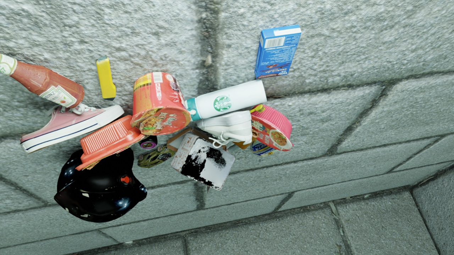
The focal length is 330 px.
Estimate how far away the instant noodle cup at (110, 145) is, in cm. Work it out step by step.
Edge pixels: (75, 168), (140, 132)
Real span across the line of sight ≈ 19.2 cm
Apparent span = √((140 - 75)² + (168 - 132)²) = 74 px
Depth = focal length · real span / apparent span = 330 · 19.2 / 74 = 85.6 cm
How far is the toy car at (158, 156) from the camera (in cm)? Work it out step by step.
Edge pixels: (137, 165), (172, 149)
Real span across the line of sight ≈ 13.4 cm
Apparent span = √((172 - 137)² + (165 - 149)²) = 38 px
Depth = focal length · real span / apparent span = 330 · 13.4 / 38 = 116.4 cm
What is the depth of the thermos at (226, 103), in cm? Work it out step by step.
Edge pixels: (187, 110), (264, 89)
Real span across the line of sight ≈ 21.3 cm
Apparent span = √((264 - 187)² + (110 - 89)²) = 80 px
Depth = focal length · real span / apparent span = 330 · 21.3 / 80 = 87.9 cm
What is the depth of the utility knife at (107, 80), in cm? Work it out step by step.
Edge pixels: (102, 56), (110, 100)
Real span across the line of sight ≈ 10.1 cm
Apparent span = √((110 - 102)² + (100 - 56)²) = 45 px
Depth = focal length · real span / apparent span = 330 · 10.1 / 45 = 74.1 cm
